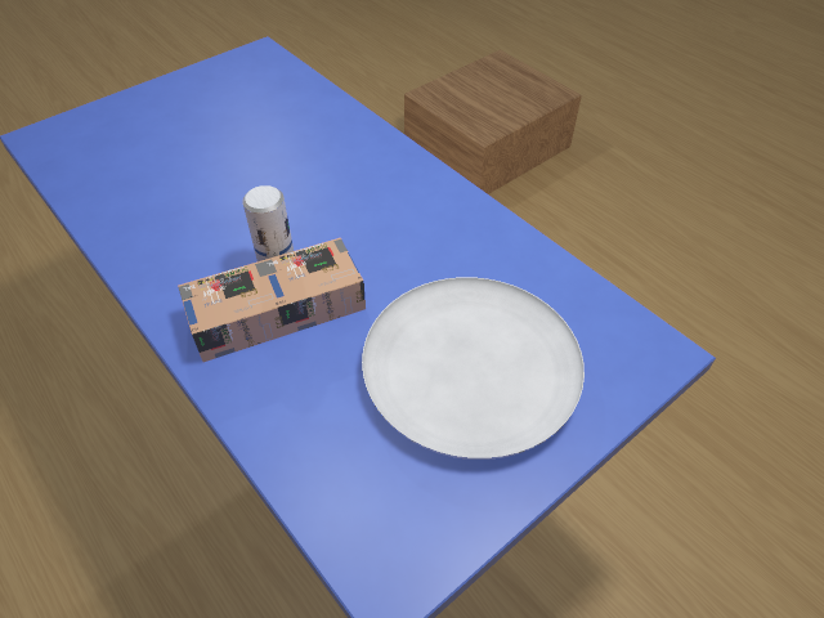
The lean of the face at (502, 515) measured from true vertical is 90°.
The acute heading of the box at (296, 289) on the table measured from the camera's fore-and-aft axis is 66°.
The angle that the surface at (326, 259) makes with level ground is 0°.
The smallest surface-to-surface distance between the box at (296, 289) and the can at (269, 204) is 0.3 in.
